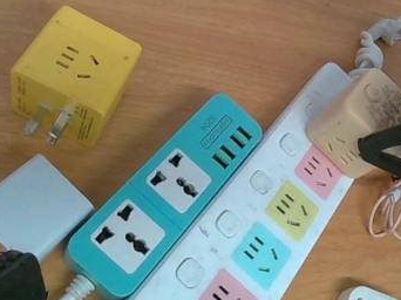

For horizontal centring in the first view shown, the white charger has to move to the right.
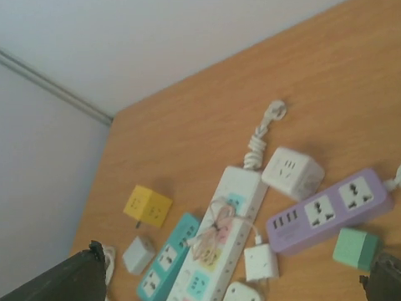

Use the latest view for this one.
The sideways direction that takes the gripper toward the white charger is right.
